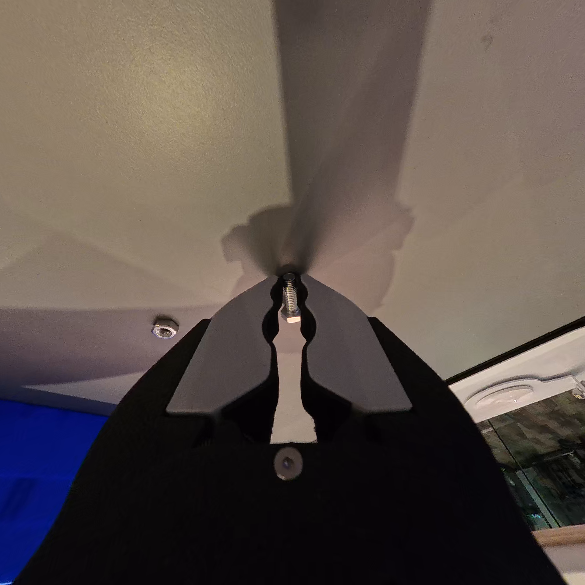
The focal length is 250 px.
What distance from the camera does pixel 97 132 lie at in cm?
9.1

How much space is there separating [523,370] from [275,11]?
1.156 feet

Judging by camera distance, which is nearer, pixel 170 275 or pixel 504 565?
pixel 504 565

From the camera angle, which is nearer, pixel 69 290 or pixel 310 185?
pixel 310 185

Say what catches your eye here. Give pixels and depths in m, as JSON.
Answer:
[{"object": "bolt", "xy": [289, 300], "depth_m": 0.148}, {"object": "table", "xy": [142, 142], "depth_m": 0.095}]

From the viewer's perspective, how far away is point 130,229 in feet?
0.384

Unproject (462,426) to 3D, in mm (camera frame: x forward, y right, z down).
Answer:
(61, 42, 33)

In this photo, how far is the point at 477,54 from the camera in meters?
0.088

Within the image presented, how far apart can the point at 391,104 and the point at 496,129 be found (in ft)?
0.163

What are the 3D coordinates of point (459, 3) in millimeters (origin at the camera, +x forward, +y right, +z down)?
(79, 54, -93)

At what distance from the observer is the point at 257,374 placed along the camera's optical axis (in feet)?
0.242

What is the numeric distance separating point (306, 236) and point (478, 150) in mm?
86

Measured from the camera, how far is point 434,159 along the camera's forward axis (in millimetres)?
111

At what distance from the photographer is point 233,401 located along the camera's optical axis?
66 millimetres

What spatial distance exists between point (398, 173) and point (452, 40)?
0.143 feet

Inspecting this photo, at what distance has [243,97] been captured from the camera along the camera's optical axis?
89mm

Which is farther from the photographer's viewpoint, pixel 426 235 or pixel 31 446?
pixel 31 446

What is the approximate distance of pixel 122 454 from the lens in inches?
2.17
